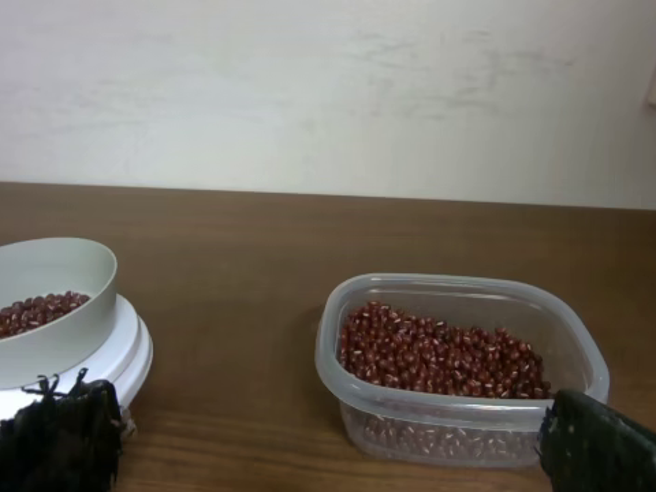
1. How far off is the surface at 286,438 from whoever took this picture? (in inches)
It's 11.3 inches away.
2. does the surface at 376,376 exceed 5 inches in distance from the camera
Yes.
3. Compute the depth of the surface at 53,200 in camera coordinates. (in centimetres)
About 61.5 centimetres.
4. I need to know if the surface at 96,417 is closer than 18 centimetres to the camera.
Yes.
